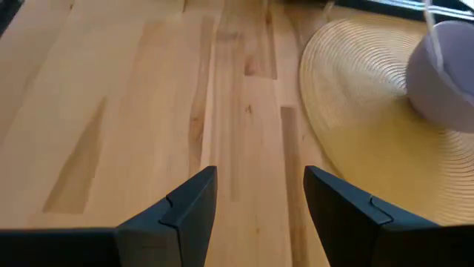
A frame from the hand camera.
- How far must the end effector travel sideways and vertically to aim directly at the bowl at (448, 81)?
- right 20.5 cm / up 1.9 cm
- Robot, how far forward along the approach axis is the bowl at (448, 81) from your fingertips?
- roughly 15.7 cm
